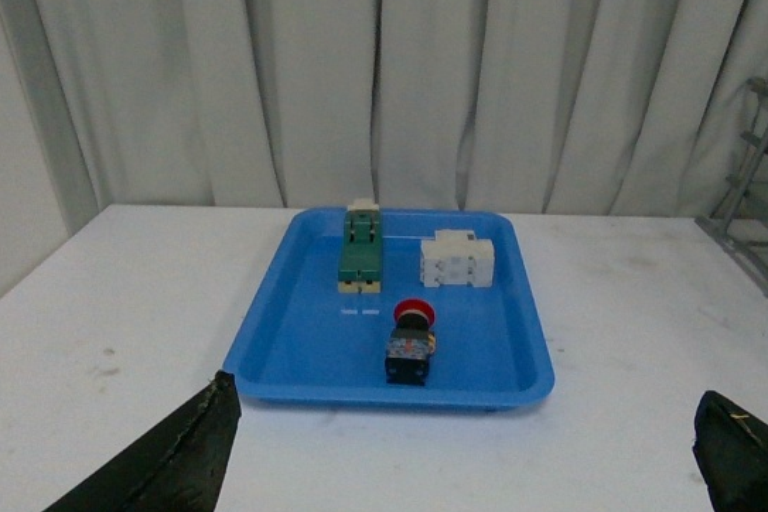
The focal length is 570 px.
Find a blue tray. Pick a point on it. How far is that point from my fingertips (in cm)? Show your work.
Where the fingertips would meet: at (455, 386), depth ~ 10.2 cm
Blue tray: at (307, 330), depth ~ 54.5 cm
Forward = object depth - fingertip depth = 54.5 - 10.2 = 44.3 cm
Right of the fingertips ~ -10.3 cm
Down from the fingertips ~ 3.9 cm
Straight-line distance = sqrt(forward**2 + right**2 + down**2) = sqrt(44.3**2 + (-10.3)**2 + 3.9**2) = 45.6 cm
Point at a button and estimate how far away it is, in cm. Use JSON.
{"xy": [410, 340], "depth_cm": 48.3}
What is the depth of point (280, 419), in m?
0.45
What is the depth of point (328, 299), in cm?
59.0
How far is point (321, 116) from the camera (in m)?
0.68
